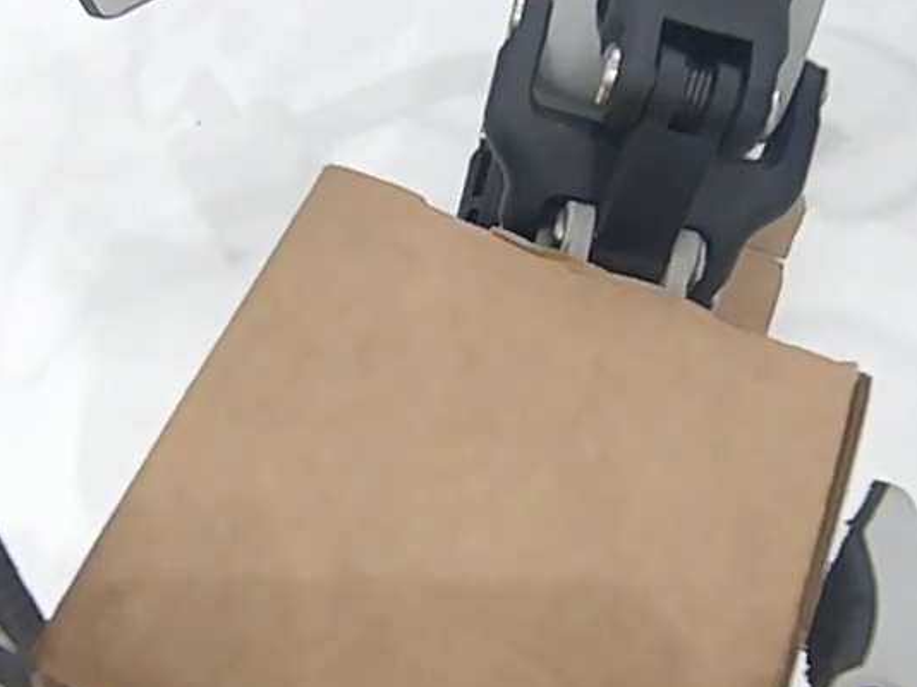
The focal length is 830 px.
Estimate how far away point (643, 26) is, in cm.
10.0
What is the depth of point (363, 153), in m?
0.222
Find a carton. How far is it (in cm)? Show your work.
Position in the image: (457, 574)
Edges: (160, 434), (789, 680)
Apparent span = √((789 - 160)² + (680 - 434)²) = 675 px
Real span ≈ 8.0 cm
Distance = focal length × real span / apparent span = 830 × 8.0 / 675 = 9.8 cm
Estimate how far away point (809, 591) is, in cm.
9.8
